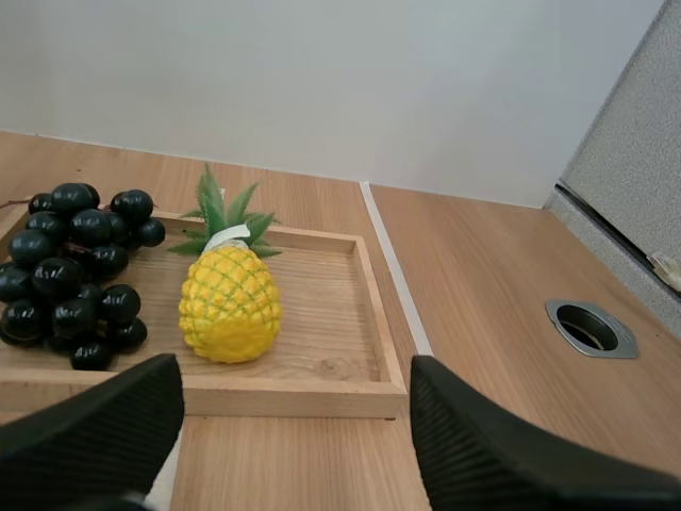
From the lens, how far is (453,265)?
0.405 meters

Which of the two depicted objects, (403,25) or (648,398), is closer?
(648,398)

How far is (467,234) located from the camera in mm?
462

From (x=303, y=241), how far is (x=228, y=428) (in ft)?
0.555

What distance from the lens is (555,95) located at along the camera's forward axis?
47.4 cm

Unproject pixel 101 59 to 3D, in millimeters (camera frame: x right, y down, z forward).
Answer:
(-230, -191, 388)

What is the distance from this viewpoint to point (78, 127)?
1.390 feet

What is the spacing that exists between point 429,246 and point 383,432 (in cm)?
22.3

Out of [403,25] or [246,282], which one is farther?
[403,25]

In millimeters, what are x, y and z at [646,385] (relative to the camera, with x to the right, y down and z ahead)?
(244, 101, 328)

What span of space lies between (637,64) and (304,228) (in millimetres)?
416

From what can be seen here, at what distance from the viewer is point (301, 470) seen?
214 mm

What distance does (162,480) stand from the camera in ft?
0.640

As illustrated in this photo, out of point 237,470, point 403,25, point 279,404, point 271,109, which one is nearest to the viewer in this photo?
point 237,470

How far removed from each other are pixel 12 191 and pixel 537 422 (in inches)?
17.67

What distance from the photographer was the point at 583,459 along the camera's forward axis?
0.198 feet

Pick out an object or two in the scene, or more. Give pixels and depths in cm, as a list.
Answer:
- pineapple (229, 302): 21.5 cm
- tray (320, 385): 23.1 cm
- grapes (73, 267): 21.7 cm

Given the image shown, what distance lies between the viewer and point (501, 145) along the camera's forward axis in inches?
19.80
